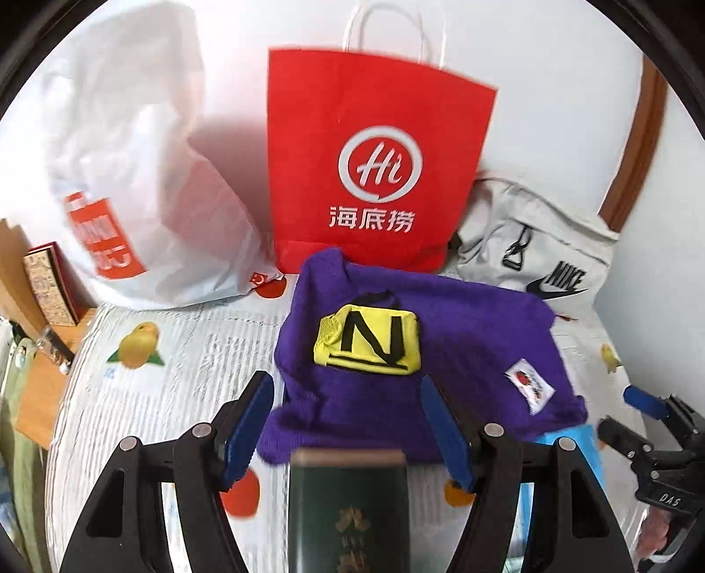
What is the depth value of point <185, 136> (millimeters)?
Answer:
171 mm
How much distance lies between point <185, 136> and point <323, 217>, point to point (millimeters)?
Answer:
172 mm
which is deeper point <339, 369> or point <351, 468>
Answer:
point <339, 369>
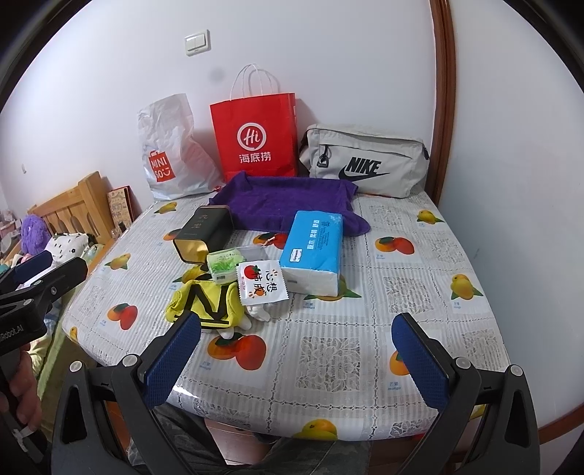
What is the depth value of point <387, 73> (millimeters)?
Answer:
508 mm
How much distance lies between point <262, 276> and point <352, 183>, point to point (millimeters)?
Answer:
385 mm
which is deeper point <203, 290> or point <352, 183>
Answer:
point <352, 183>
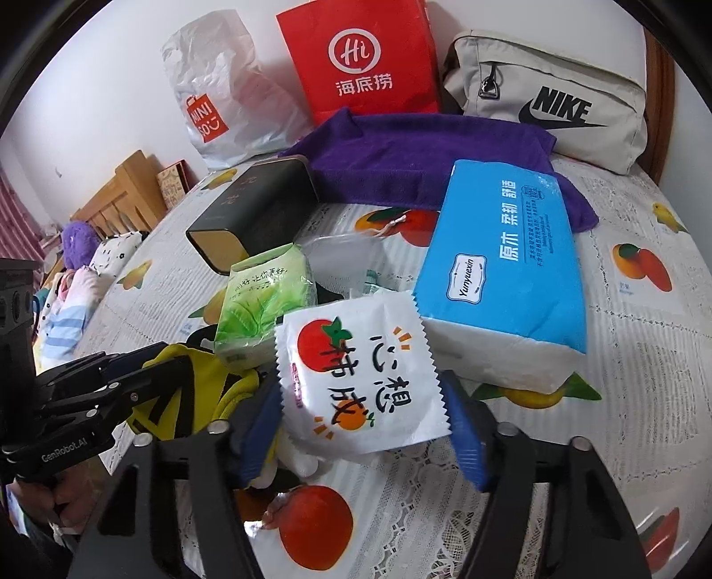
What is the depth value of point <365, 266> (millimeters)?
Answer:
218 mm
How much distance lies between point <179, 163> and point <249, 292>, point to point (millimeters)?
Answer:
875 mm
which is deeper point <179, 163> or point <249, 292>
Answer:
point <179, 163>
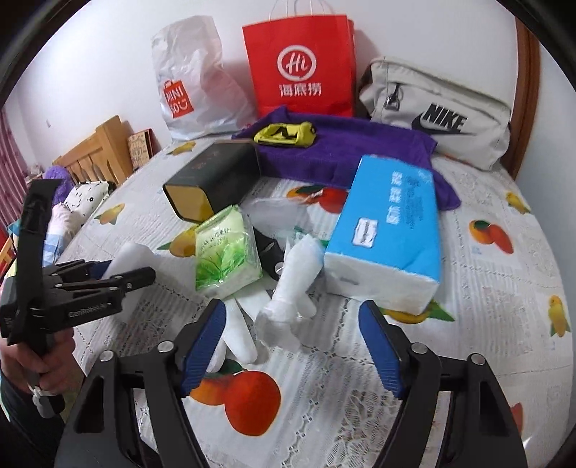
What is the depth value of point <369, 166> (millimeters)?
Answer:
218 mm
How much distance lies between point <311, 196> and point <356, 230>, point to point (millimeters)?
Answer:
134 mm
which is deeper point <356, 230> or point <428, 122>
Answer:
point <428, 122>
